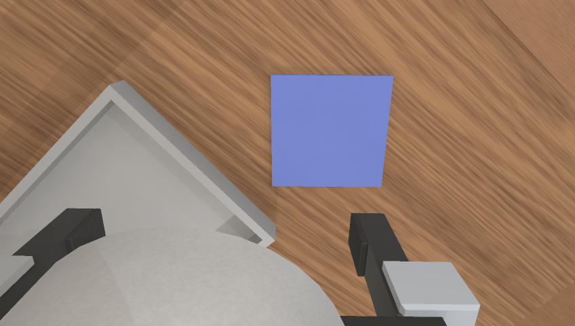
> How far is the tile in front of your fingers, counting only the gripper's forward direction? In centimeters, please. Digits only.
16.9
> how far forward along the approach axis is the tray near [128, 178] relative to the finger tips
In centimeters, please. Digits only.
17.1
> How should I move, left or right, to get my gripper in line with the tile?
right
